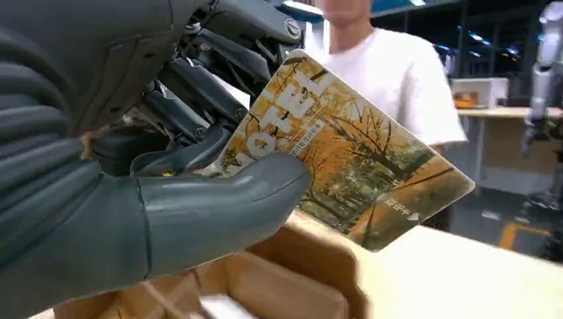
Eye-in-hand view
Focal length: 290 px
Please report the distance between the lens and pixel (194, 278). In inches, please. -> approximately 7.8 inches
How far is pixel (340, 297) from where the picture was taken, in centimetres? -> approximately 16.1 centimetres
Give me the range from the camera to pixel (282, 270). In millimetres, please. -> approximately 187 millimetres
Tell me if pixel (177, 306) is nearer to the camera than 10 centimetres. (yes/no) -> no
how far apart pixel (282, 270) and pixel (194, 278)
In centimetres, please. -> approximately 6.3 centimetres
